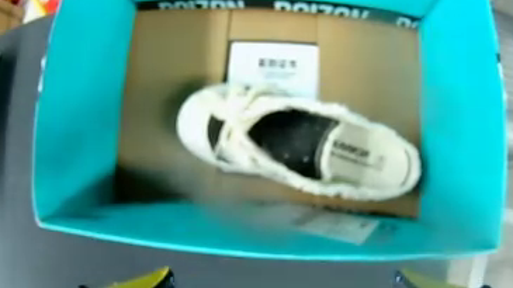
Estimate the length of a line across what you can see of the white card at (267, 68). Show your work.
Physical span ≈ 10.8 cm
Opposite edges: (228, 66), (318, 71)
Span in pixels = √((318 − 228)² + (71 − 66)²) = 90 px
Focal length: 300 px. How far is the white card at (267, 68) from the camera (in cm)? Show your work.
Depth = focal length × physical span ÷ span in pixels = 300 × 10.8 ÷ 90 = 36.0 cm
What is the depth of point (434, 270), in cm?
35.1
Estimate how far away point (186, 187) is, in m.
0.343
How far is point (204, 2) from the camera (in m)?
0.321
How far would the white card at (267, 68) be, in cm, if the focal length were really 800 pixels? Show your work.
Depth = focal length × physical span ÷ span in pixels = 800 × 10.8 ÷ 90 = 96.0 cm
